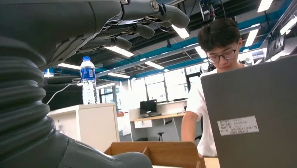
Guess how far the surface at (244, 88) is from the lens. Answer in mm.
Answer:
274 millimeters
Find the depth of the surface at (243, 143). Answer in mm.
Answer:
280 millimeters
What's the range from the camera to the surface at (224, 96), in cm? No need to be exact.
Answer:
28 centimeters
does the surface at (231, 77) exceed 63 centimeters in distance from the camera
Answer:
no
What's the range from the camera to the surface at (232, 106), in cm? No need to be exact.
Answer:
28 centimeters
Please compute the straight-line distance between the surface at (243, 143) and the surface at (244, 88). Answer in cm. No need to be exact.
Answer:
10 centimeters
